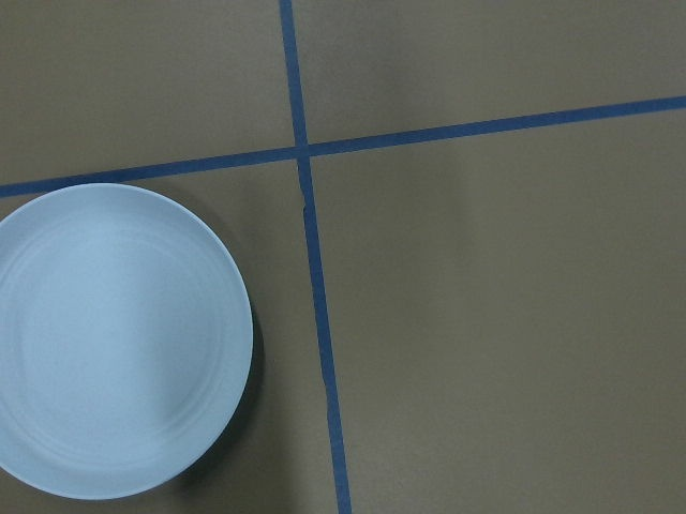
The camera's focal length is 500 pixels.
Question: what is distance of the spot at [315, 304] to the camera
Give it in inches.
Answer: 15.3 in

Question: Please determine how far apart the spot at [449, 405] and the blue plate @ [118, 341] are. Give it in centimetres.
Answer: 26.2 cm

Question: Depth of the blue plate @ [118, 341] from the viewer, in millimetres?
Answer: 387 mm

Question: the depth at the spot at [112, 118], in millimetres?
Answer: 404 mm

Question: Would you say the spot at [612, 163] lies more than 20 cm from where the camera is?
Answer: Yes

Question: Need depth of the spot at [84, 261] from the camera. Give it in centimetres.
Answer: 39.0 cm

